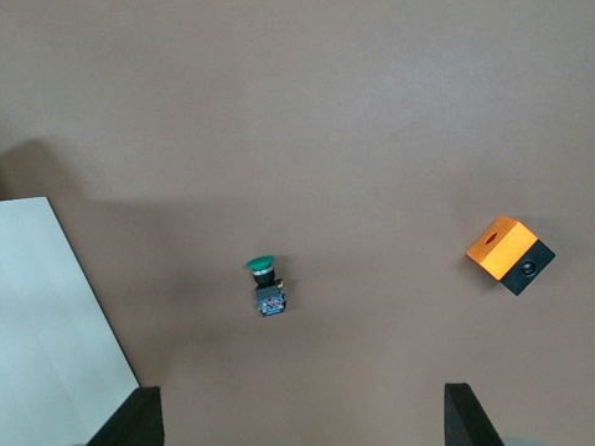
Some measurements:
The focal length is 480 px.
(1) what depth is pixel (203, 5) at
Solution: 646 mm
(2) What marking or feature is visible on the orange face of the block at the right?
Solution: A dark round hole
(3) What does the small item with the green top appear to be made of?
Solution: It appears to be made mostly of plastic.
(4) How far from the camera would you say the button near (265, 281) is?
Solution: 661 mm
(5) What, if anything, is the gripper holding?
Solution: Nothing
